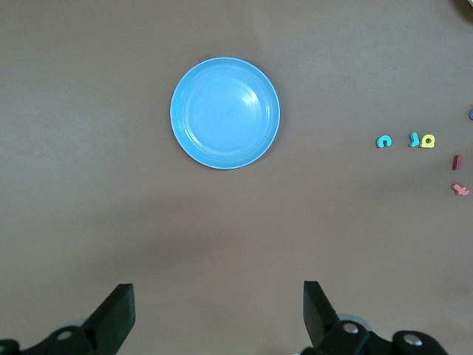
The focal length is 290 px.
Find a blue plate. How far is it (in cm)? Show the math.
Position in the image: (225, 112)
Edge pixels: (225, 58), (225, 168)
Span in pixels = 168 - 58 = 110 px
Real span: about 19.8 cm
Depth = focal length * real span / span in pixels = 290 * 19.8 / 110 = 52.2 cm
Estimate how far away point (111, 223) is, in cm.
57.8
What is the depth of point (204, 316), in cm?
61.8
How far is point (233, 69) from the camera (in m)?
0.515
